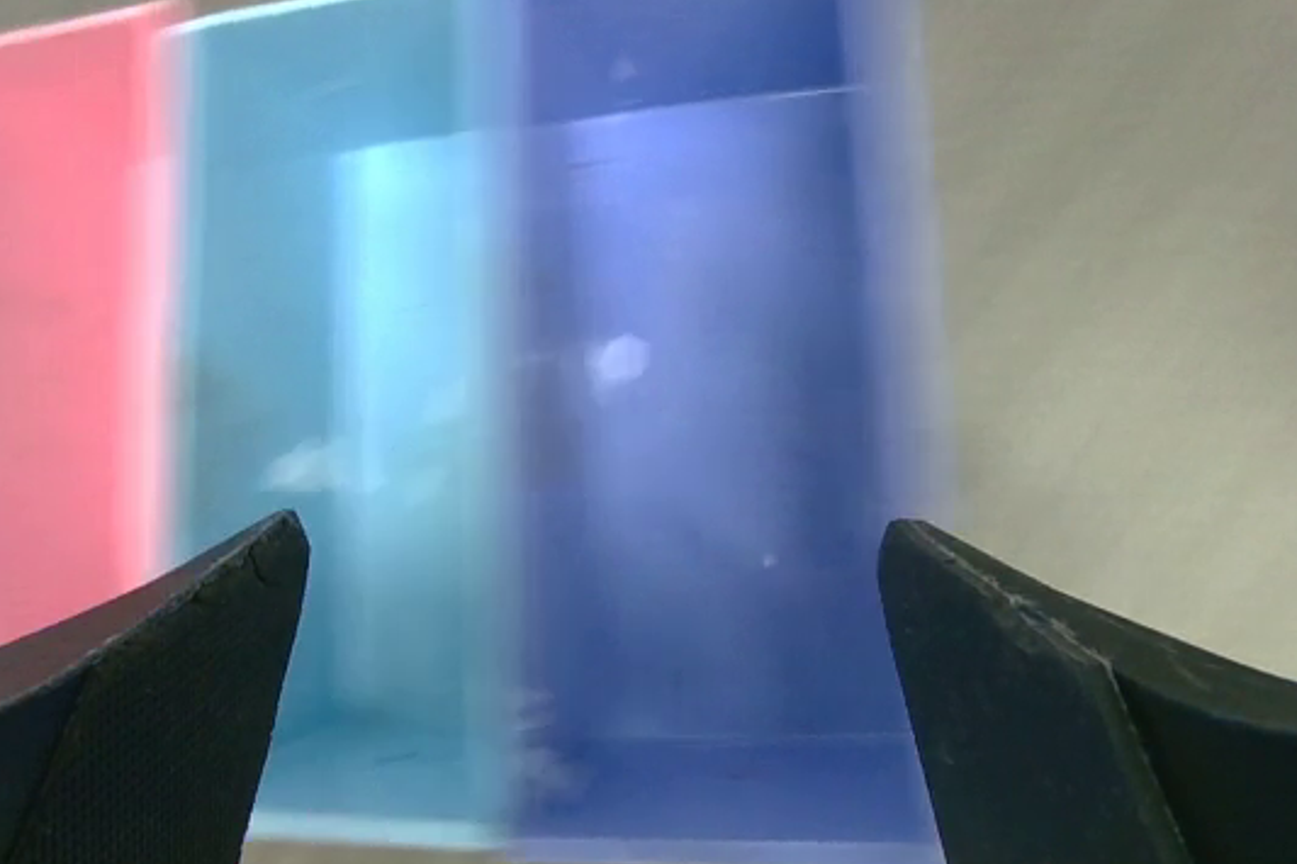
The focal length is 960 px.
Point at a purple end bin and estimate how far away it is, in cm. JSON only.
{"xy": [728, 290], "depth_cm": 24.0}
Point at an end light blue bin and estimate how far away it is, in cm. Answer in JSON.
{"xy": [339, 395], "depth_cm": 26.4}
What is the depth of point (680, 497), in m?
0.237
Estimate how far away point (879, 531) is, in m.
0.224
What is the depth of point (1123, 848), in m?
0.083
